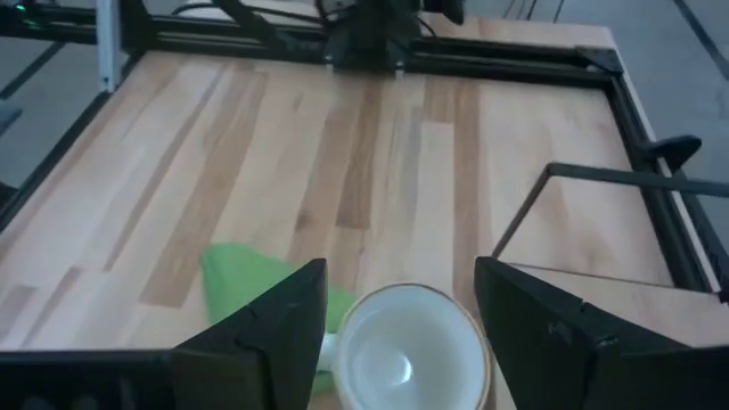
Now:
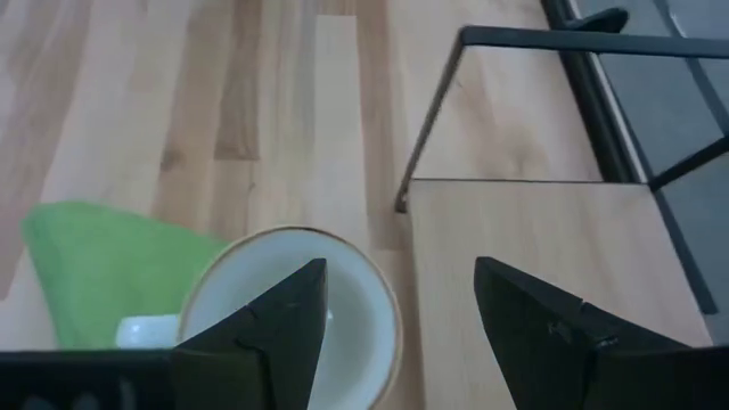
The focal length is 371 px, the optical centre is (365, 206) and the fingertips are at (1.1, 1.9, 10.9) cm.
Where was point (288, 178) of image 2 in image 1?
[391, 247]
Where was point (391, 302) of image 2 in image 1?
[482, 352]
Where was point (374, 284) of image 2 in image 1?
[467, 336]
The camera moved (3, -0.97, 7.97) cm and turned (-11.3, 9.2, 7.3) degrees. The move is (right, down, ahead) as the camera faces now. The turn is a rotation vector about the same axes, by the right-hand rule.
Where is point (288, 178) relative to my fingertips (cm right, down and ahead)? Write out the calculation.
Same point in image 1: (391, 247)
Lens distortion: small
Without the rotation = (391, 247) rotated by (11.3, -9.2, -7.3) degrees = (332, 174)
Parallax in x = 332 − 288 = 44 px
Pixels from centre = 332 − 365 = -33 px
Depth = (focal length × move right − pixels from centre × move ahead) ÷ parallax = (371 × 3 − (-33) × 7.97) ÷ 44 = (1113 − (-263.01)) ÷ 44 = 1376.01 ÷ 44 = 31.3 cm
Right of the camera = (x − centre x) × depth ÷ focal length = (288 − 365) × 31.3 ÷ 371 = -6.5 cm
Down from the camera = (y − centre y) × depth ÷ focal length = (178 − 206) × 31.3 ÷ 371 = -2.4 cm
Offset = (right, down, depth) − fingertips = (-6.5, -2.4, 31.3) − (1.1, 1.9, 10.9) = (-7.6, -4.3, 20.4) cm
Between the fingers? no
